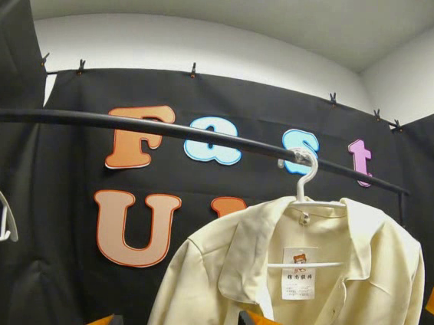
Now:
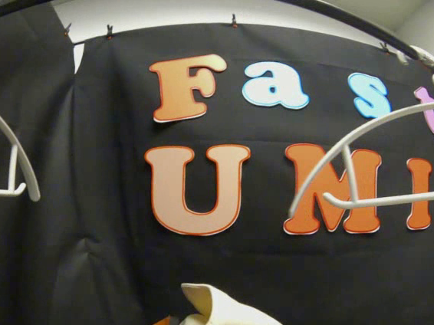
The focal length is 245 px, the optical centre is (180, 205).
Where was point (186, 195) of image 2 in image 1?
[125, 233]
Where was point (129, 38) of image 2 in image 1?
[96, 77]
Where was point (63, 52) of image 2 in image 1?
[37, 83]
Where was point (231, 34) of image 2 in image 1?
[187, 85]
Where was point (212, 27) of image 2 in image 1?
[172, 75]
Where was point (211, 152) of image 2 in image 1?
[149, 199]
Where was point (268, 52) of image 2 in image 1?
[216, 106]
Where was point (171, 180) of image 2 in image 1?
[114, 220]
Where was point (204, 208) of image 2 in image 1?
[139, 245]
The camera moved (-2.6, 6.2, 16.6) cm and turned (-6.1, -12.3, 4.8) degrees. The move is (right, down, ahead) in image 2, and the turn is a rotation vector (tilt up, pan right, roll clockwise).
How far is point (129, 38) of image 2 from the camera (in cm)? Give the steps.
Same point in image 1: (96, 77)
Lens distortion: too large to triangulate
Depth by eye ≈ 89.1 cm
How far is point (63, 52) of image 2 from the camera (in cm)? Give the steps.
Same point in image 1: (37, 83)
Lens distortion: too large to triangulate
Depth by eye ≈ 76.9 cm
